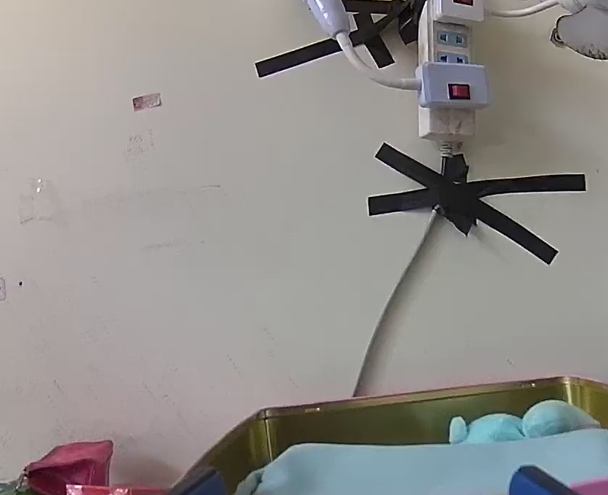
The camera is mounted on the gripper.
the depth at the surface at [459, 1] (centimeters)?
The surface at [459, 1] appears at a camera distance of 48.5 cm.
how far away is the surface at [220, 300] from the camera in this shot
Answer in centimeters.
The distance from the camera to the surface at [220, 300] is 53.5 cm.
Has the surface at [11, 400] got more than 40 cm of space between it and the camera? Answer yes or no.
yes
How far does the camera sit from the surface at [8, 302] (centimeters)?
The distance from the camera to the surface at [8, 302] is 54.3 cm.
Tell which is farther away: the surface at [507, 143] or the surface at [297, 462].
Of the surface at [507, 143] and the surface at [297, 462], the more remote from the camera is the surface at [507, 143].
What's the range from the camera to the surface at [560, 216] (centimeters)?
The camera sees the surface at [560, 216] at a depth of 53.4 cm.
